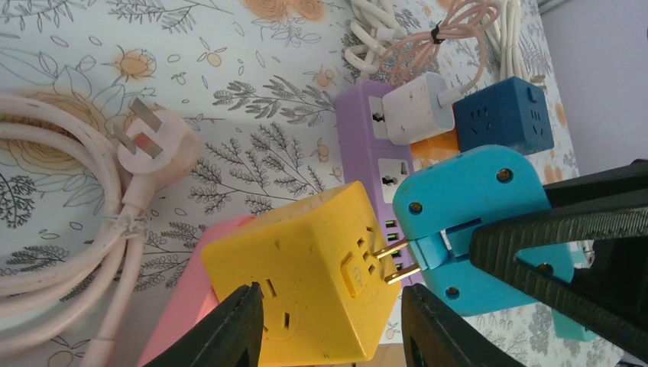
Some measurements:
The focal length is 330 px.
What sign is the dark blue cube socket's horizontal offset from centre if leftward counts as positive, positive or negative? negative
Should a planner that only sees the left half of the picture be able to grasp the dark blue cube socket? no
